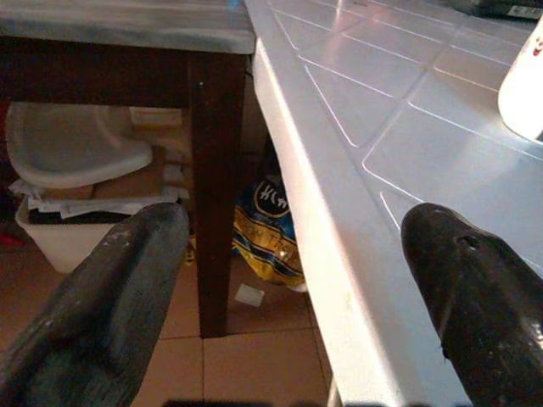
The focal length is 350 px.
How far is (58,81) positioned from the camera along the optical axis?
333 millimetres

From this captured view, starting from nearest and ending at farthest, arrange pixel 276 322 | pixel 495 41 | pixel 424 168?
pixel 424 168 → pixel 495 41 → pixel 276 322

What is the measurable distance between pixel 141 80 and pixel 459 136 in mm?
297

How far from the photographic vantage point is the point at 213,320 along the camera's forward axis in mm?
786

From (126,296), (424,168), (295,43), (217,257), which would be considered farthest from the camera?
(217,257)

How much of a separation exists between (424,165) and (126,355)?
0.188 m

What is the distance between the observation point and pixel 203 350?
0.803m

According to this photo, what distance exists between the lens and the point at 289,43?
328 mm

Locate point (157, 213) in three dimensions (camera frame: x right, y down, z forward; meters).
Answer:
(-0.030, 0.002, 0.087)

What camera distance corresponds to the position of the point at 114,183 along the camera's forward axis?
0.796 meters

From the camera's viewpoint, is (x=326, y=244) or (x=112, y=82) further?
(x=112, y=82)

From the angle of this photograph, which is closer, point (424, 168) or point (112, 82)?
point (424, 168)

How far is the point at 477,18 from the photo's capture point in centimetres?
54.6

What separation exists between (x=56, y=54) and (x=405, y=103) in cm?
31.1

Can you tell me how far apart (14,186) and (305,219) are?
795mm

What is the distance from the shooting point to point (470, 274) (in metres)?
0.072

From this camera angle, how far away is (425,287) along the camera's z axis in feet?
0.287

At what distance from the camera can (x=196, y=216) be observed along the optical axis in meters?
0.520

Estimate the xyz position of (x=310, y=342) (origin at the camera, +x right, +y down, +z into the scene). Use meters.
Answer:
(0.086, 0.349, 0.871)

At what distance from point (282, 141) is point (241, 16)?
8.40 inches

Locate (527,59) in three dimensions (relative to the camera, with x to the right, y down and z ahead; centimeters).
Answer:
(16.7, -9.6, 22.9)

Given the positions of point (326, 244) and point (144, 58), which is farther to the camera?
point (144, 58)

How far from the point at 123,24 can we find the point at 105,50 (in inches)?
1.26
